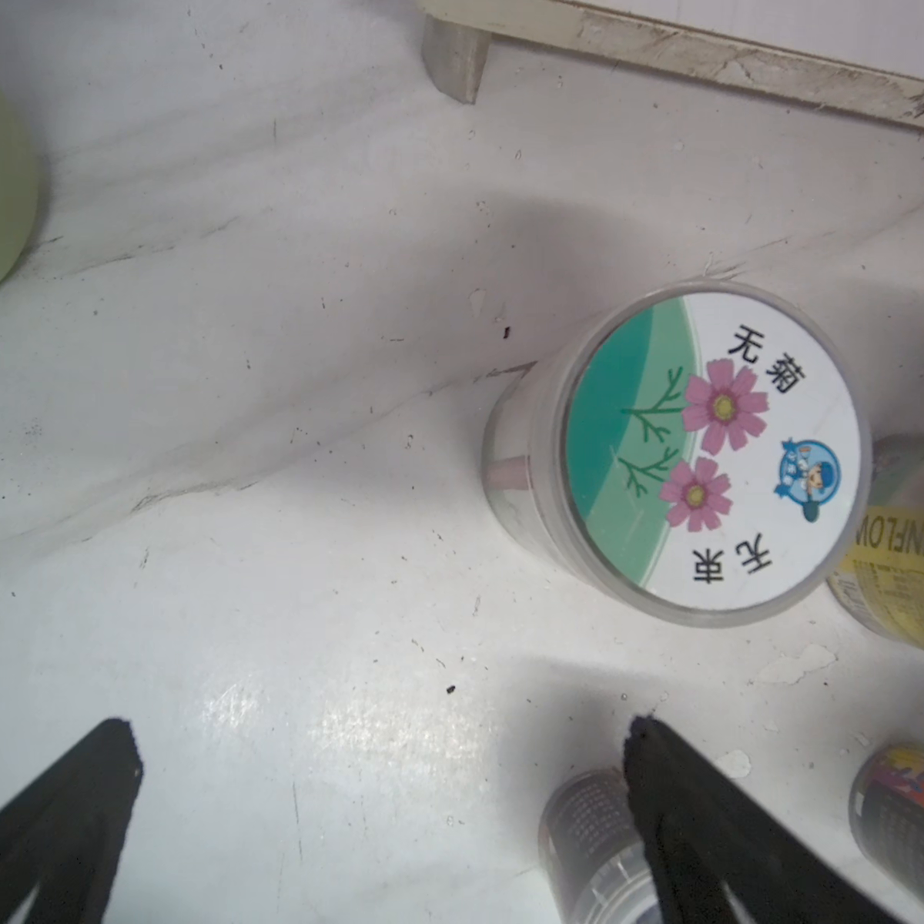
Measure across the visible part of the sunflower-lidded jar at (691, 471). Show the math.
True size ≈ 8.2 cm
Edges: (593, 325), (783, 608)
Apparent size = sqrt((783 - 593)^2 + (608 - 325)^2) = 341 px
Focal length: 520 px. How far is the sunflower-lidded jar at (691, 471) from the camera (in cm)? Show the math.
Depth = focal length * true size / apparent size = 520 * 8.2 / 341 = 12.5 cm
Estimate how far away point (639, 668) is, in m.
0.22
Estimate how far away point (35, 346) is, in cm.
21.2
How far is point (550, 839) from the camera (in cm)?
19.8
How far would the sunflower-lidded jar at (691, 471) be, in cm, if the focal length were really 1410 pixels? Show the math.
Depth = focal length * true size / apparent size = 1410 * 8.2 / 341 = 33.9 cm
